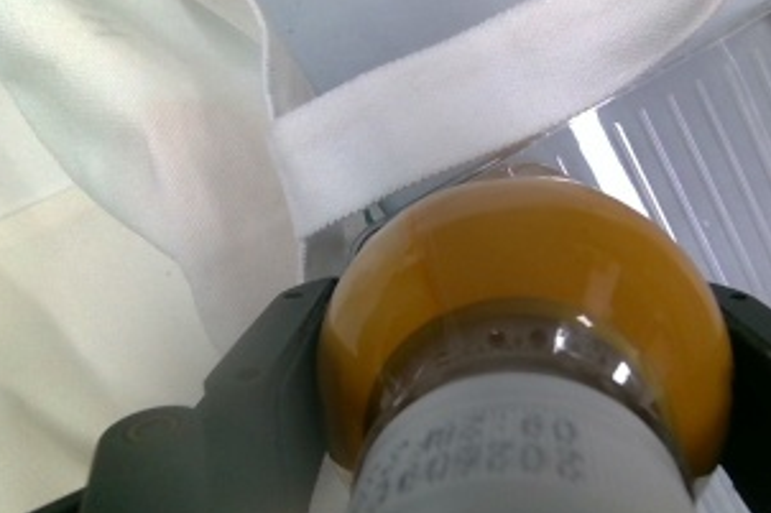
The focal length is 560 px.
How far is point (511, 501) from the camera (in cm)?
5.0
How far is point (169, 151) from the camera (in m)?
0.132
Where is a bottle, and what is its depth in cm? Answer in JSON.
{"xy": [532, 294], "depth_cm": 7.3}
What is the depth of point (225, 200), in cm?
13.8
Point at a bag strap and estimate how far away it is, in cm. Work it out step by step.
Location: (494, 93)
Edges: (480, 26), (529, 135)
Apparent size = sqrt((529 - 480)^2 + (135 - 26)^2) = 120 px
True size: about 2.3 cm
Distance from the camera = focal length * true size / apparent size = 560 * 2.3 / 120 = 10.7 cm
